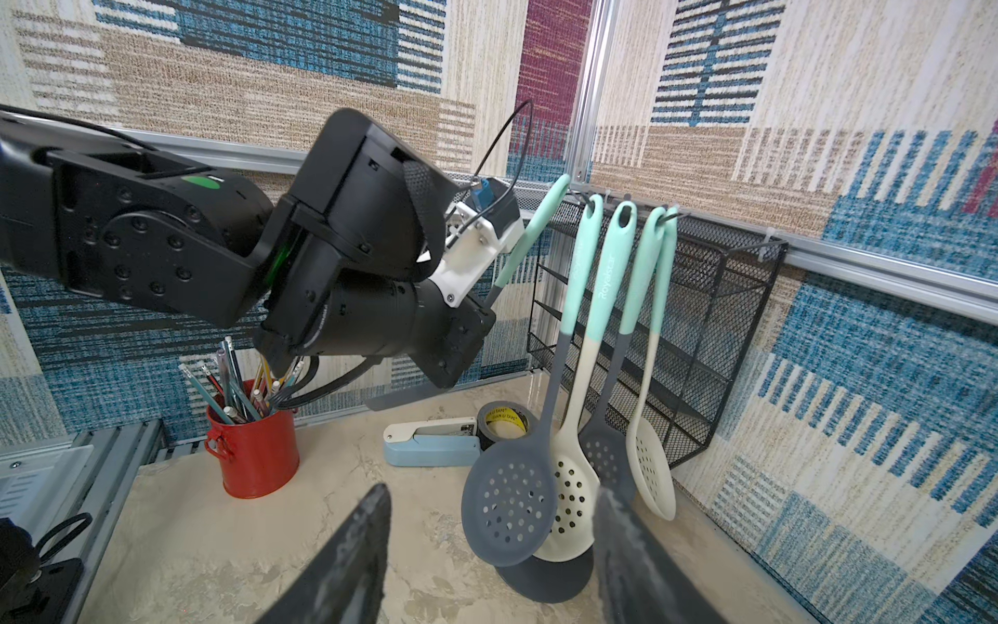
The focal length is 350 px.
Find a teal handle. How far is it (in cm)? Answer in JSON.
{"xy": [618, 241], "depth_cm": 27.1}
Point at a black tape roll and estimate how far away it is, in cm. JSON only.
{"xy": [500, 412], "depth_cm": 64.5}
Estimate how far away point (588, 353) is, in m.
0.311
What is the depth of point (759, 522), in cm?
49.0
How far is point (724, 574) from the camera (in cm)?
45.3
